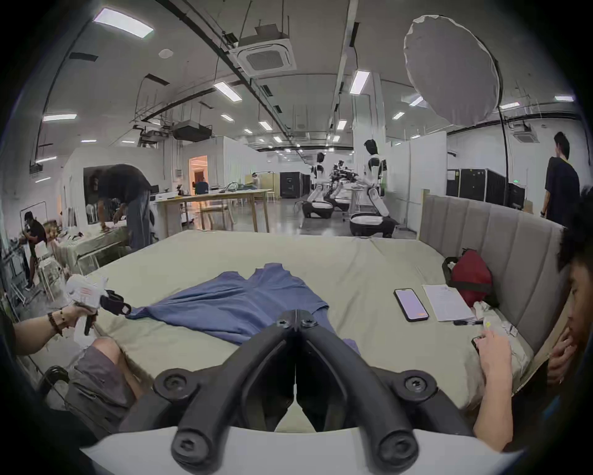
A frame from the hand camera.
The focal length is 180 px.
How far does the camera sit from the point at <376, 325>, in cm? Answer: It's about 42 centimetres away.
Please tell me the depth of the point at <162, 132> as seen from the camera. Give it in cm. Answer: The depth is 507 centimetres.
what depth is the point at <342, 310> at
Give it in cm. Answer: That's 49 centimetres.
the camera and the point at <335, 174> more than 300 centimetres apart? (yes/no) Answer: yes
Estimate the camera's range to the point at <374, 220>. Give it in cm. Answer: 246 centimetres.
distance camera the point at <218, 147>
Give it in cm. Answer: Estimated at 634 centimetres.
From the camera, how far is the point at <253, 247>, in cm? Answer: The point at <253, 247> sits about 104 centimetres away.
